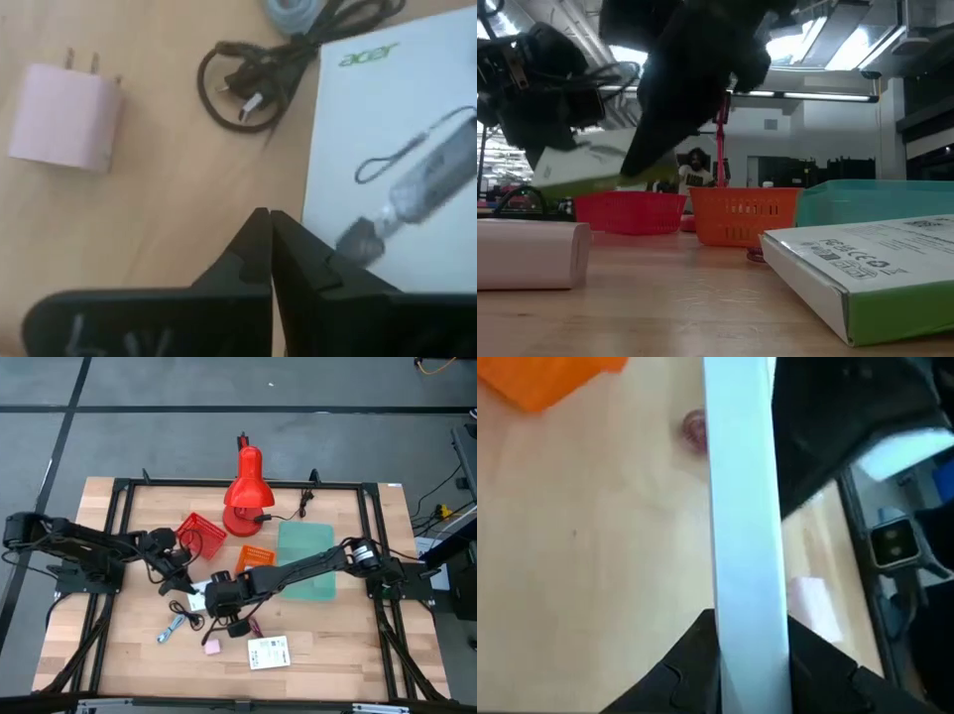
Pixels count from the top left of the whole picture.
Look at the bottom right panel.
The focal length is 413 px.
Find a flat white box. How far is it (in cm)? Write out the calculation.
Location: (743, 516)
Endpoints: (713, 546), (781, 543)
Apparent span = sqrt((781 - 713)^2 + (546 - 543)^2) = 68 px
True span ≈ 1.4 cm
Depth = focal length * true span / apparent span = 413 * 1.4 / 68 = 8.5 cm
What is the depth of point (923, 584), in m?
0.383
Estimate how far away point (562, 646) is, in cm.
15.8
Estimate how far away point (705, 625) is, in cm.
9.3
